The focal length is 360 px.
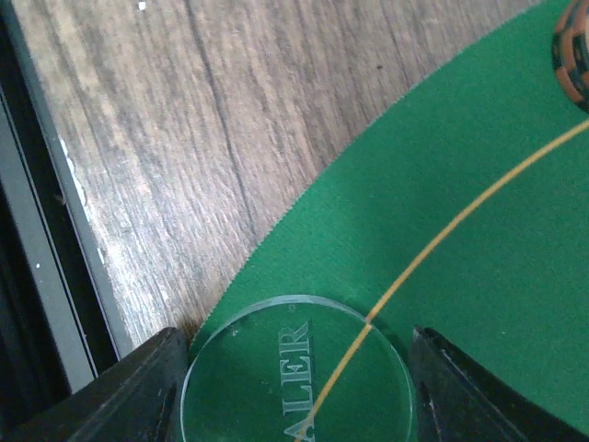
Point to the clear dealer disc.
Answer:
(294,354)

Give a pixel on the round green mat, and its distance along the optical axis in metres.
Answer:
(442, 167), 0.100 metres

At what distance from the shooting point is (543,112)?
101 millimetres

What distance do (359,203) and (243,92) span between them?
0.146 ft

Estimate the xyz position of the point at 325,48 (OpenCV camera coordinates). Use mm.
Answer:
(9, -49, 101)

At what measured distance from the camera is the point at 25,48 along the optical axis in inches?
4.22

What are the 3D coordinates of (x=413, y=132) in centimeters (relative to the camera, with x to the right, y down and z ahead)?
(3.4, -2.5, 9.9)

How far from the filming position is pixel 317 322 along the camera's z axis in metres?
0.095

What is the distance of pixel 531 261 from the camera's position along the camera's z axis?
0.100 metres

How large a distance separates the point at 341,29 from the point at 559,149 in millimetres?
70

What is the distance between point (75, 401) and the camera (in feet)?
0.193

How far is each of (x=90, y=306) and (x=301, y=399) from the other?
6.7 centimetres

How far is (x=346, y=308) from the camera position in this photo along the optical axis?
0.319 feet

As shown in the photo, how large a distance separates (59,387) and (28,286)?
0.031 metres

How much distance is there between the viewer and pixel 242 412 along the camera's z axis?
0.306 ft

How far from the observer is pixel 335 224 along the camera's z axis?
98mm

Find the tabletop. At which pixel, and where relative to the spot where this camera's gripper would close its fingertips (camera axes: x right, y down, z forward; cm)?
[184, 137], offset (-3.1, -5.7, 0.4)
